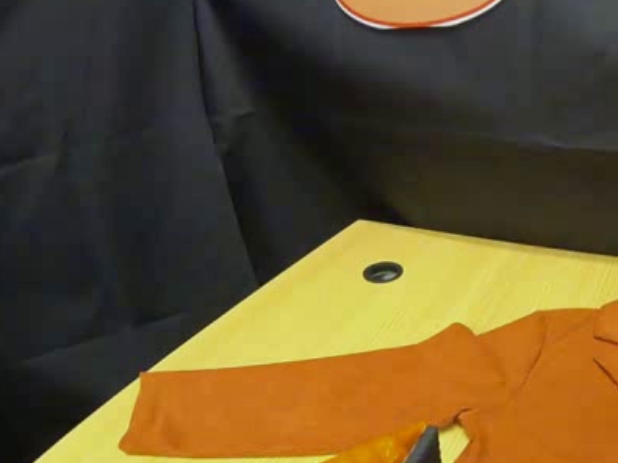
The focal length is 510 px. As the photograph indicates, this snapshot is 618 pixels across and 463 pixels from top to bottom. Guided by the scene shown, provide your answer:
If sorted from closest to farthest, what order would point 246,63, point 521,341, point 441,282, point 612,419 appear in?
point 612,419, point 521,341, point 441,282, point 246,63

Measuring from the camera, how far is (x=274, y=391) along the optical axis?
49.0 centimetres

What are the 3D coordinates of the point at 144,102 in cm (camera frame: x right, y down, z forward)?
(-31.3, -23.7, 83.1)

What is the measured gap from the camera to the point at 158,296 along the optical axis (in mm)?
951

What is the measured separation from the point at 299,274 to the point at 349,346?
0.213 metres

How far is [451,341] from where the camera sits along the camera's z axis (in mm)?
490

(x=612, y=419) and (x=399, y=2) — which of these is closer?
(x=612, y=419)

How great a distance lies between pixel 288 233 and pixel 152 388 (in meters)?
0.486

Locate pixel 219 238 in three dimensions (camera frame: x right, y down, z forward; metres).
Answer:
(-0.171, 0.014, 0.937)

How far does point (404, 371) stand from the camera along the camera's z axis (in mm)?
471

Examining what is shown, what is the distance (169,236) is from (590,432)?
2.572ft

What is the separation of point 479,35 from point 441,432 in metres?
0.491

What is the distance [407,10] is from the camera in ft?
1.895

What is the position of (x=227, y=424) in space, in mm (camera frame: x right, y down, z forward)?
(-98, 201, 456)

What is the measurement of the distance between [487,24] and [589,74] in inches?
5.57

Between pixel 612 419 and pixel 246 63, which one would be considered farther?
pixel 246 63

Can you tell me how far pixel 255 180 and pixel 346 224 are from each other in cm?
19.1

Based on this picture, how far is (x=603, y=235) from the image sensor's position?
0.561 meters

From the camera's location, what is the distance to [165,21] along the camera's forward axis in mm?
783

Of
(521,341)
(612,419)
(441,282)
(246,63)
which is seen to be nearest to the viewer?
(612,419)

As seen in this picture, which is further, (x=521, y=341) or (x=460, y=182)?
(x=460, y=182)

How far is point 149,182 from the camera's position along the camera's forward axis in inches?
34.83

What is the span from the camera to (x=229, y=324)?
2.100 feet
